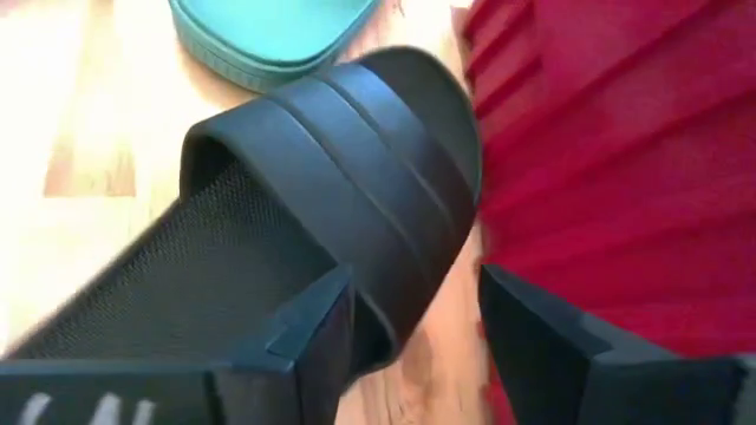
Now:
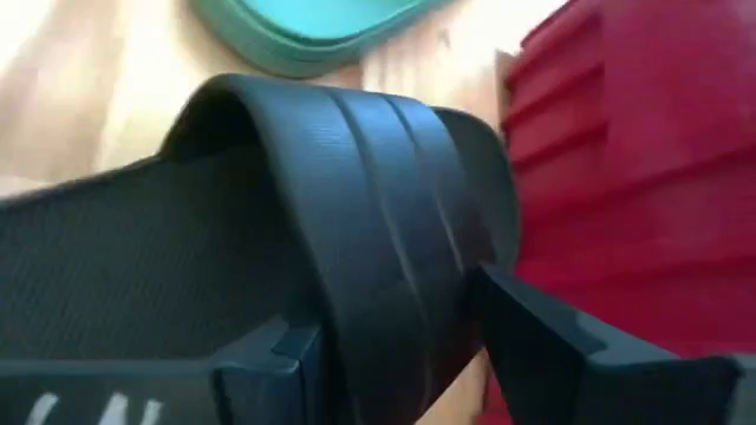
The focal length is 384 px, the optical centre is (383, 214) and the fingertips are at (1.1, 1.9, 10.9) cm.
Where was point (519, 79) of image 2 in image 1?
[474, 27]
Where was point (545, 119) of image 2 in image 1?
[502, 56]
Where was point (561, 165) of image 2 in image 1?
[522, 93]
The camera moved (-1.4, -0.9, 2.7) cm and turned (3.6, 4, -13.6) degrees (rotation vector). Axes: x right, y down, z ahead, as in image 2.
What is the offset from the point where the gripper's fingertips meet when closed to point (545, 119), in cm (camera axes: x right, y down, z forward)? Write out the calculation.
Same point in image 1: (502, 56)
Lens distortion: small
Without the rotation = (502, 56) rotated by (-3.6, -4, 13.6) degrees = (501, 114)
Disparity in x = 501 − 545 = -44 px
Pixels from centre = 501 − 383 = 118 px
Depth = (focal length × move right − pixels from centre × move ahead) ÷ disparity = (384 × (-1.4) − 118 × 2.7) ÷ (-44) = (-537.6 − 318.6) ÷ (-44) = -856.2 ÷ (-44) = 19.5 cm
Right of the camera = (x − centre x) × depth ÷ focal length = (545 − 383) × 19.5 ÷ 384 = 8.2 cm
Down from the camera = (y − centre y) × depth ÷ focal length = (119 − 214) × 19.5 ÷ 384 = -4.8 cm
Offset = (right, down, depth) − fingertips = (8.2, -4.8, 19.5) − (1.1, 1.9, 10.9) = (7.1, -6.7, 8.6) cm
Between the fingers? no
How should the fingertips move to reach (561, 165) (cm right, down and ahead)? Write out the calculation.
Same point in image 1: (522, 93)
Lens distortion: small
Without the rotation = (522, 93) rotated by (-3.6, -4, 13.6) degrees = (511, 153)
Disparity in x = 511 − 561 = -50 px
Pixels from centre = 511 − 383 = 128 px
Depth = (focal length × move right − pixels from centre × move ahead) ÷ disparity = (384 × (-1.4) − 128 × 2.7) ÷ (-50) = (-537.6 − 345.6) ÷ (-50) = -883.2 ÷ (-50) = 17.7 cm
Right of the camera = (x − centre x) × depth ÷ focal length = (561 − 383) × 17.7 ÷ 384 = 8.2 cm
Down from the camera = (y − centre y) × depth ÷ focal length = (165 − 214) × 17.7 ÷ 384 = -2.3 cm
Offset = (right, down, depth) − fingertips = (8.2, -2.3, 17.7) − (1.1, 1.9, 10.9) = (7.1, -4.2, 6.8) cm
Between the fingers? no
